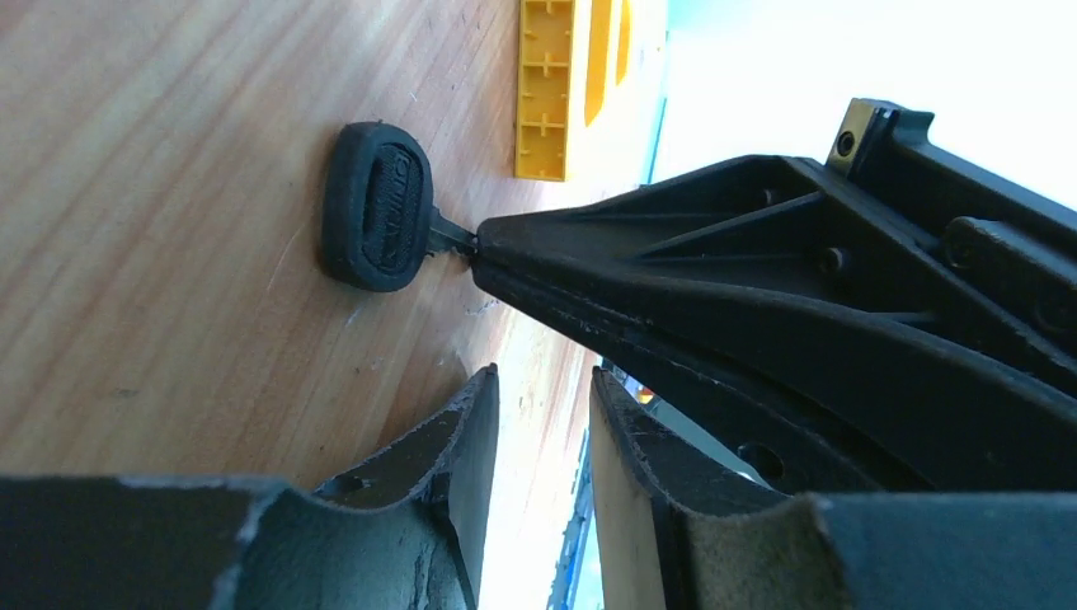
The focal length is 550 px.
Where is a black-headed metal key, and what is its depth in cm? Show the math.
Pixel: (386, 228)
Opposite edges: (344, 127), (412, 278)
Span in pixels = √((412 - 344)² + (278 - 127)²) = 166 px
True span ≈ 2.7 cm
Depth = focal length · true span / span in pixels = 550 · 2.7 / 166 = 8.9 cm
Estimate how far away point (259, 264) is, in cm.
7.1
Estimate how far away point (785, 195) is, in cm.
13.5
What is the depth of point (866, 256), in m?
0.11
